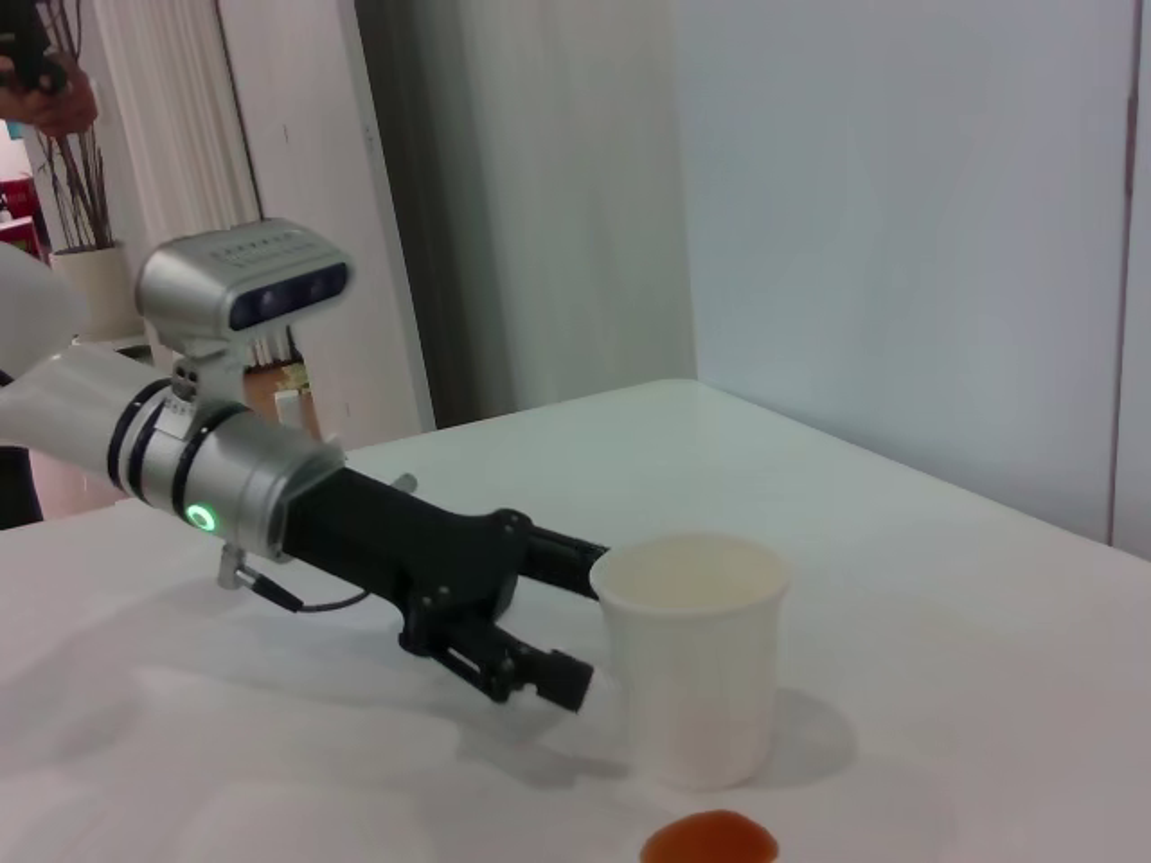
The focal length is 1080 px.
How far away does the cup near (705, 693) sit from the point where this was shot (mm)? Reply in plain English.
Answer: The distance from the camera to the cup near (705, 693) is 411 mm.
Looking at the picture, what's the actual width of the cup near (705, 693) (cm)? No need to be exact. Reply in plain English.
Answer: The cup near (705, 693) is roughly 6 cm across.
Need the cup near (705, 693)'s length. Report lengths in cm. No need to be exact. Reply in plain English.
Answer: The longest side of the cup near (705, 693) is approximately 10 cm.
